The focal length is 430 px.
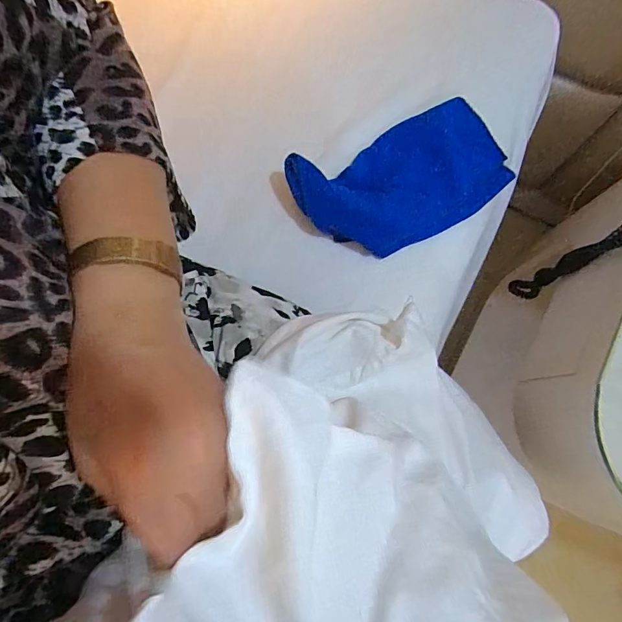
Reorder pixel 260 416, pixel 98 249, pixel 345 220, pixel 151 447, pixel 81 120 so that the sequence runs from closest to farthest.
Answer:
pixel 151 447 → pixel 260 416 → pixel 98 249 → pixel 81 120 → pixel 345 220

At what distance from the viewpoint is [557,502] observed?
0.937m

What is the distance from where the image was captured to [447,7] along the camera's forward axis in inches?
23.81

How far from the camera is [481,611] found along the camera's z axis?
0.221 m

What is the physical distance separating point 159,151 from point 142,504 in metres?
0.206

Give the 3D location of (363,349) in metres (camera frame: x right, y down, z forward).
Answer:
(0.047, 0.035, 0.388)

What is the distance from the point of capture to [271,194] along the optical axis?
532 mm

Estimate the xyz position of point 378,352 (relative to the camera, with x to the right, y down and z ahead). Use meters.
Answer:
(0.060, 0.037, 0.387)

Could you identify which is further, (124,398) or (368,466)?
(368,466)

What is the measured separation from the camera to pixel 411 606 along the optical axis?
20.3 cm

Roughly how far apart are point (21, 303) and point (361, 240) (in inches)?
15.22

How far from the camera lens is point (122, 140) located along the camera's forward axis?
0.811ft

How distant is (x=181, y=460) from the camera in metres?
0.176

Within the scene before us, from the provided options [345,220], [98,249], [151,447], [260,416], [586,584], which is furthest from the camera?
[586,584]

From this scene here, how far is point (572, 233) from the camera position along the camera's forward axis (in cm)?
77.0

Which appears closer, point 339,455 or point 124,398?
point 124,398

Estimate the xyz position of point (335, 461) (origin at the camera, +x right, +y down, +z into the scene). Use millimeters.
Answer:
(13, 76, 220)

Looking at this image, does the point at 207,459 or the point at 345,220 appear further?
the point at 345,220

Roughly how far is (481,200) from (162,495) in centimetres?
49.8

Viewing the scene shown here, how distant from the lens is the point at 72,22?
0.790 feet

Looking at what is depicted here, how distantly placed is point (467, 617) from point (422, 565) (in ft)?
0.097

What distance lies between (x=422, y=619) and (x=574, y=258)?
555 millimetres

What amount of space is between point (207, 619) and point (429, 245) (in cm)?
43.9
